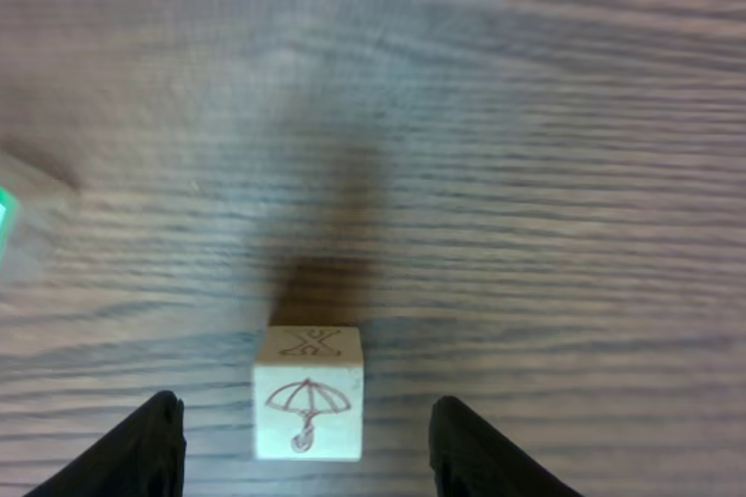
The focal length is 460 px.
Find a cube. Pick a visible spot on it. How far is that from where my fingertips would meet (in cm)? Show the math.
Where the fingertips would meet: pixel (316, 418), depth ≈ 9.5 cm
Cube: pixel (308, 367), depth ≈ 12.2 cm
Ahead = object depth − fingertip depth = 12.2 − 9.5 = 2.7 cm
Right of the fingertips ≈ -0.2 cm
Down from the fingertips ≈ -0.4 cm
Straight-line distance = √(ahead² + right² + down²) = √(2.7² + (-0.2)² + (-0.4)²) = 2.7 cm
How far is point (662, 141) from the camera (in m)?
0.139
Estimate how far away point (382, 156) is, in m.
0.143
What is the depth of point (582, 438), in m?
0.158
